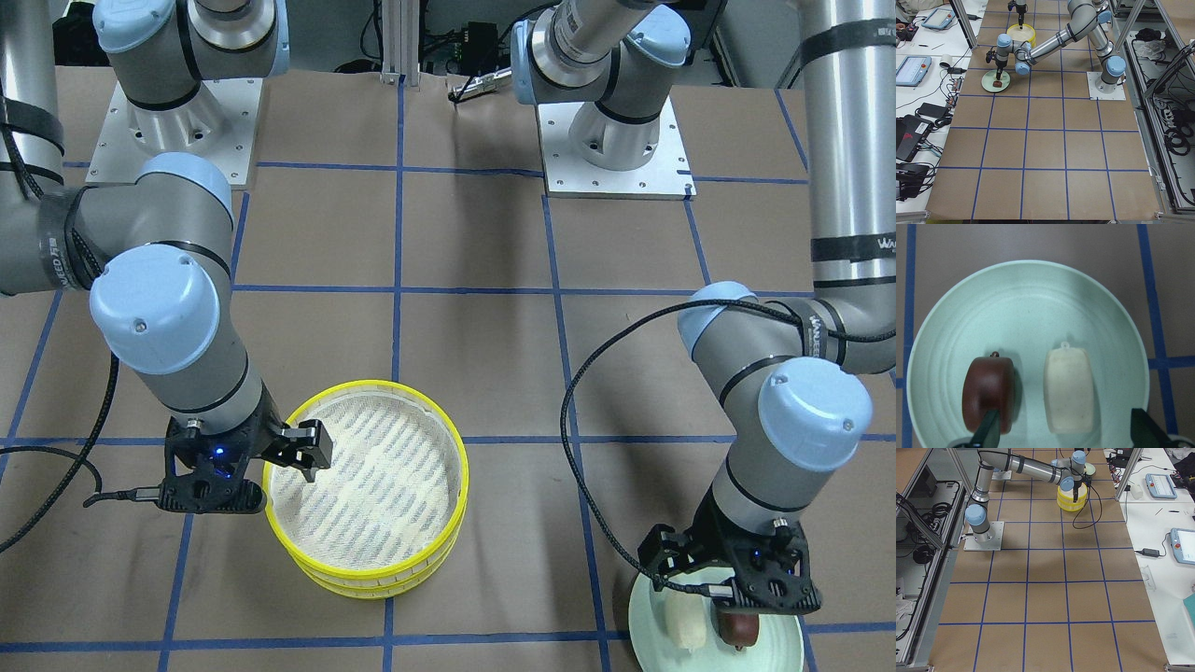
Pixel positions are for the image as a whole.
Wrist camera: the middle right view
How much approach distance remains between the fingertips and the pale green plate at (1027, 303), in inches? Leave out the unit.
2.2
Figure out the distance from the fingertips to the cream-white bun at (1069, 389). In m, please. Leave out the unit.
0.020
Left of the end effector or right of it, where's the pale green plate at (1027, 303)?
left
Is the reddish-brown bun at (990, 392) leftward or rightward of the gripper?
left
